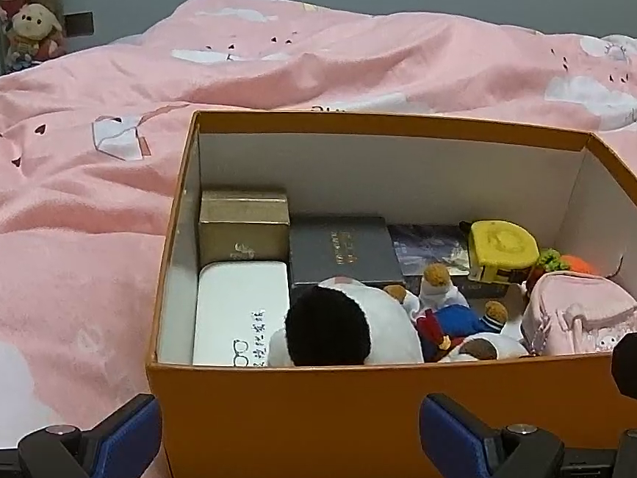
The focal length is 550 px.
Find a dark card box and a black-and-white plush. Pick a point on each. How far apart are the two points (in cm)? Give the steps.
Dark card box: pixel (342, 252), depth ≈ 36.0 cm
Black-and-white plush: pixel (340, 333), depth ≈ 23.1 cm
Gap in the image plane ≈ 4.0 cm
Depth gap = 36.0 - 23.1 = 12.9 cm
Total distance = √(gap in the image plane² + depth gap²) = √(4.0² + 12.9²) = 13.5 cm
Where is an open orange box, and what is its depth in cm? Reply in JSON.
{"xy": [303, 429], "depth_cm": 20.3}
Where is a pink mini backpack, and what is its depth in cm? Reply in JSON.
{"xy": [586, 315], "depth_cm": 28.4}
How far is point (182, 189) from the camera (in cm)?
28.4
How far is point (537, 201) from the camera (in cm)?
38.9
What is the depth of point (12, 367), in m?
0.19
